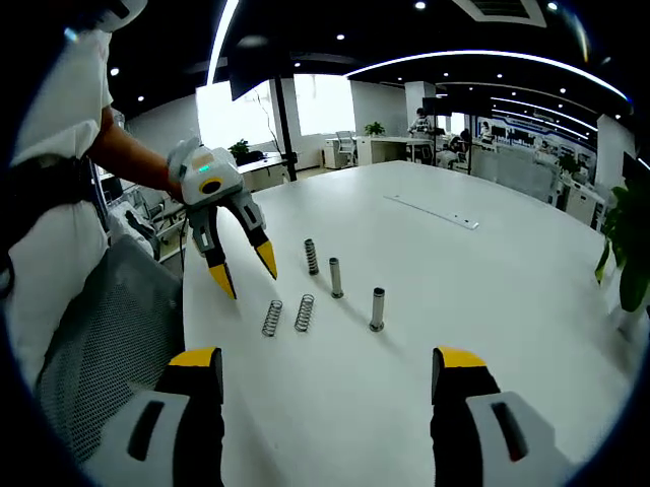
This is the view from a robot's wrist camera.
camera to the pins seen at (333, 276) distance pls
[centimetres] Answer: Approximately 26.7 cm.
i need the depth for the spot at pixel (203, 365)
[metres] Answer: Approximately 0.076 m.
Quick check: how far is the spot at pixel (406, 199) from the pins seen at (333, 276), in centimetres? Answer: Approximately 42.1 cm.
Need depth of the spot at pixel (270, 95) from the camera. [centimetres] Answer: Approximately 364.6 cm.
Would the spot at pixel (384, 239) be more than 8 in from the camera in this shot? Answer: Yes.
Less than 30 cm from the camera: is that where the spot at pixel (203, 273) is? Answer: No.
